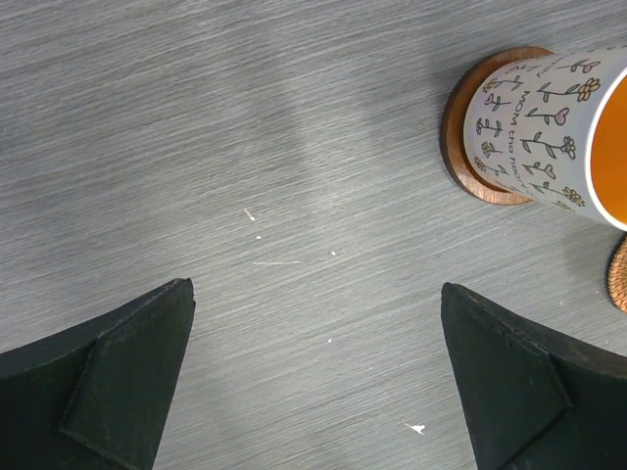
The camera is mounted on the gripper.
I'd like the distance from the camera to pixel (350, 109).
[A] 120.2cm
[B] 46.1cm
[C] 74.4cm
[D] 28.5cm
D

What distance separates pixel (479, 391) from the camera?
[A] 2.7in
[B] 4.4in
B

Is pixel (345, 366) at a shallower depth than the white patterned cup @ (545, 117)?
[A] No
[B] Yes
A

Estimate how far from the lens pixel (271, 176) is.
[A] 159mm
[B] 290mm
B

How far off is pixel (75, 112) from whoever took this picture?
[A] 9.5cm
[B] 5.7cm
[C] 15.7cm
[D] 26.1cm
D

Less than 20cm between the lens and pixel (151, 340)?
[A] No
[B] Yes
B

